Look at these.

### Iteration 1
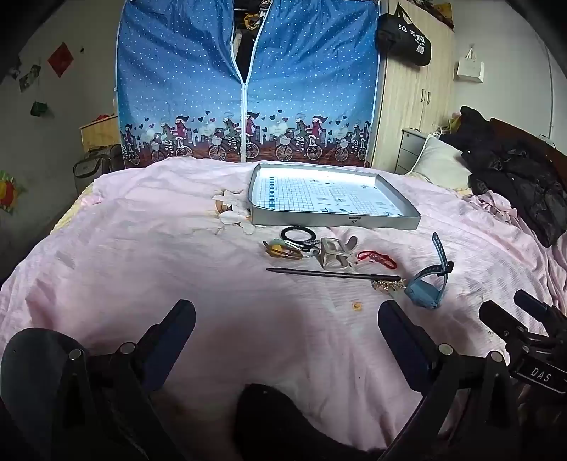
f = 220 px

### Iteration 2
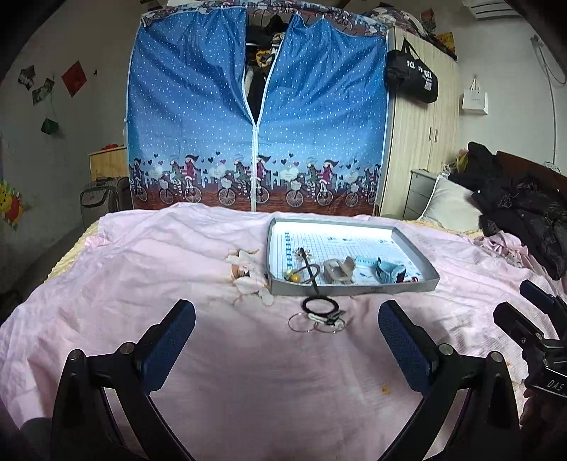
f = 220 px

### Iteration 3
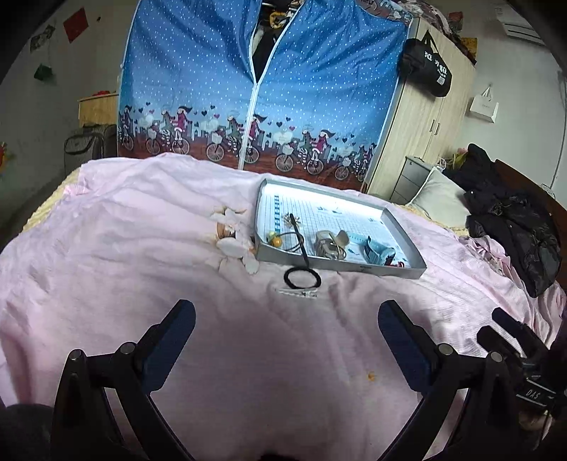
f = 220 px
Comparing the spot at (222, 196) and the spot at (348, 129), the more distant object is the spot at (348, 129).
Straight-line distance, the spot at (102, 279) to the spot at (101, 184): 339 mm.
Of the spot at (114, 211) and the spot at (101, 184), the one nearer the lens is the spot at (114, 211).
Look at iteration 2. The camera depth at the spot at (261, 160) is 1056 mm.
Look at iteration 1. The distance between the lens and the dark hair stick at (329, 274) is 258 mm.
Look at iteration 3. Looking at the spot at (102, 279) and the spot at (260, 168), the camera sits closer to the spot at (102, 279).
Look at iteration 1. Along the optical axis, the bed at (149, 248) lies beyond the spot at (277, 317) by 64 mm.
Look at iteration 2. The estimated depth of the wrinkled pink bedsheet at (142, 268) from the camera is 320 mm.
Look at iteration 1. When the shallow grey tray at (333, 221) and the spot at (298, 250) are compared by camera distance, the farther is the shallow grey tray at (333, 221).
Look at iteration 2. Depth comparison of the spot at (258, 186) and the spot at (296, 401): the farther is the spot at (258, 186).
